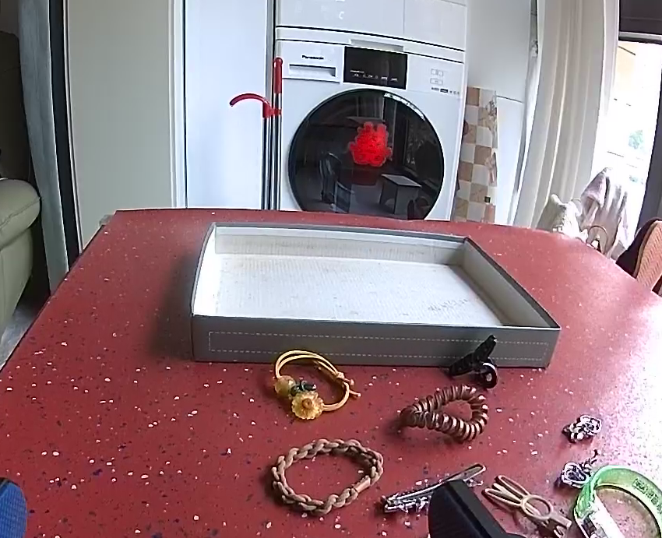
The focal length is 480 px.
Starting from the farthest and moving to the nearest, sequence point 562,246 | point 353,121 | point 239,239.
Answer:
point 353,121, point 562,246, point 239,239

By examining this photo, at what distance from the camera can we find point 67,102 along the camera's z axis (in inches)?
39.03

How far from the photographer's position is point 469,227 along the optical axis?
712mm

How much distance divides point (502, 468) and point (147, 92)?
41.99 inches

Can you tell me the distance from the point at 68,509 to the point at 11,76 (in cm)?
152.9

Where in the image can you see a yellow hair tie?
(310,388)

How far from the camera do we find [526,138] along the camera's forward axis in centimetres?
166.7

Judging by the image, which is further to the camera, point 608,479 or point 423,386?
point 423,386

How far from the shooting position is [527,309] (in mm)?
411

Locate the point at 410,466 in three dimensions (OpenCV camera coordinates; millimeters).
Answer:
(49, 108, 253)

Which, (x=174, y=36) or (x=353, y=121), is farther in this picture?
(x=353, y=121)

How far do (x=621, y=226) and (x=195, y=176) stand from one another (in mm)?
1207

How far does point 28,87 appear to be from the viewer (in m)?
0.961

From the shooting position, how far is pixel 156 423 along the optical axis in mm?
259

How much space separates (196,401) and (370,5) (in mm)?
1334

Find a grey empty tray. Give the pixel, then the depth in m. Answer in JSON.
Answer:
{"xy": [368, 347], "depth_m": 0.335}

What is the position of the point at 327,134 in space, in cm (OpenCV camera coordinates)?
(0.2, -40.4, 141.2)

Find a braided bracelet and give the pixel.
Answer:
(325,473)

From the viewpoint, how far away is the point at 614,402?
33.5 cm

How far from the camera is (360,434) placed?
0.899 feet
